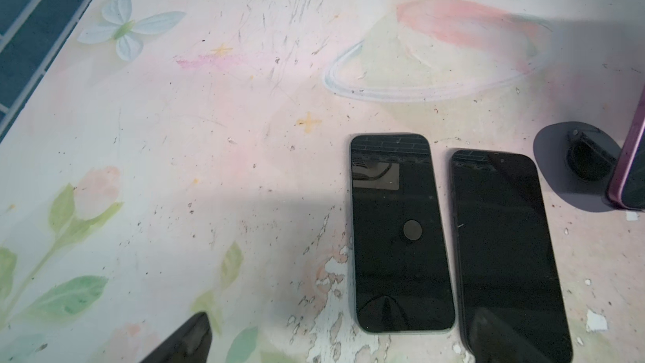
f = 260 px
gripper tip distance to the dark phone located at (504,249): 173 mm
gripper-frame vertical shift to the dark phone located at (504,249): down: 57 mm
